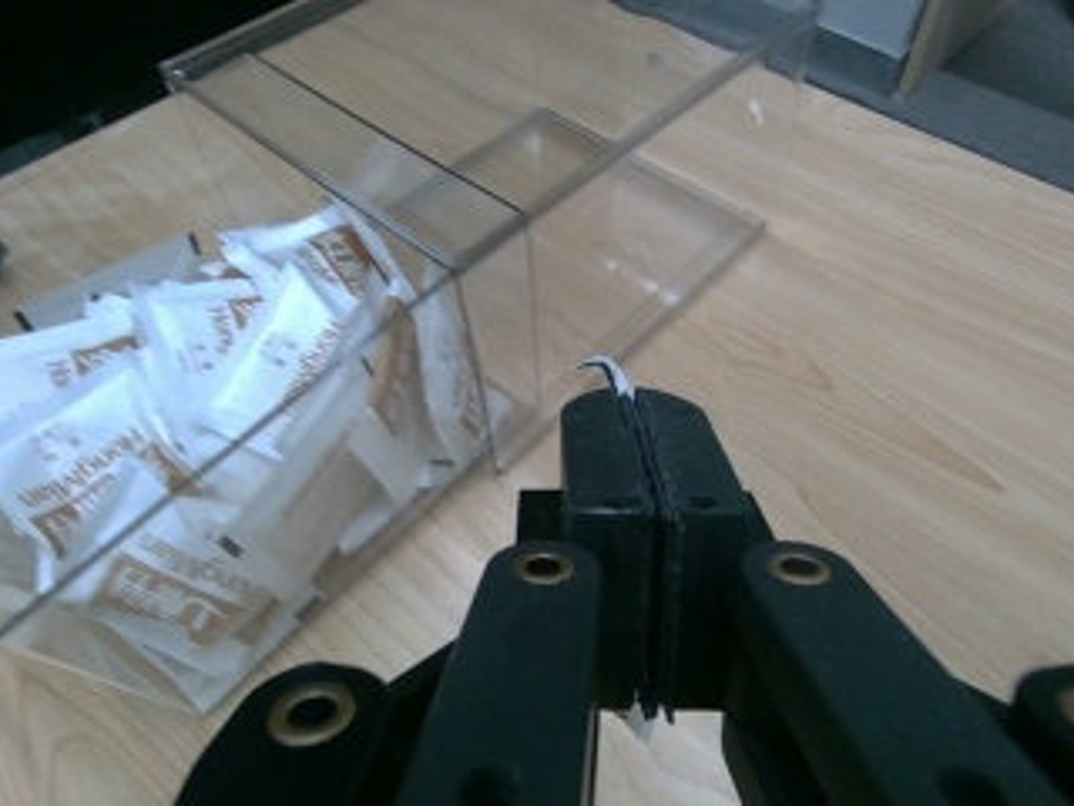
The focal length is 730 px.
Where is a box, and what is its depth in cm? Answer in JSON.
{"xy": [508, 152], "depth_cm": 39.8}
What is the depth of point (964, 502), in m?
0.270
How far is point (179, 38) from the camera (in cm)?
123.4
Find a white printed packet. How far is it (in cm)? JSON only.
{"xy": [21, 367], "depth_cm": 23.5}
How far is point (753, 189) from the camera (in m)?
0.330
